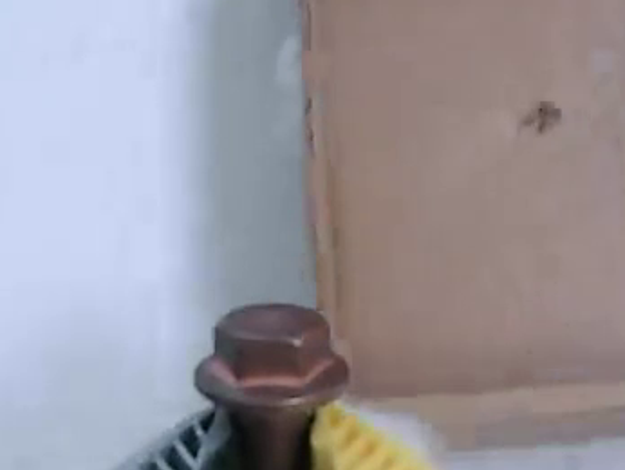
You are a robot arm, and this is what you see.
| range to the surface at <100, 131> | 212 millimeters |
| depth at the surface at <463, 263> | 195 millimeters |
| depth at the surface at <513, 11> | 224 millimeters |
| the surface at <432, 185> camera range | 203 millimeters |
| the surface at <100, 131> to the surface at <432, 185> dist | 86 millimeters |
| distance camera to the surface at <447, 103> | 212 millimeters |
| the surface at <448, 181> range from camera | 204 millimeters |
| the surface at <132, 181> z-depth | 206 millimeters |
